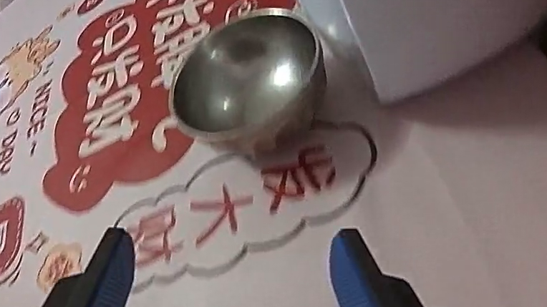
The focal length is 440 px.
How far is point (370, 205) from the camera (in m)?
0.25
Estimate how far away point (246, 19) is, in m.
0.31
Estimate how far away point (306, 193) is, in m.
0.28
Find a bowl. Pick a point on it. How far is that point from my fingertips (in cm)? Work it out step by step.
Where the fingertips would meet: pixel (236, 243), depth: about 12.9 cm
Bowl: pixel (249, 78), depth: about 31.0 cm
Ahead = object depth - fingertip depth = 31.0 - 12.9 = 18.1 cm
Right of the fingertips: about 1.1 cm
Down from the fingertips: about -6.8 cm
Straight-line distance = sqrt(ahead^2 + right^2 + down^2) = sqrt(18.1^2 + 1.1^2 + (-6.8)^2) = 19.4 cm
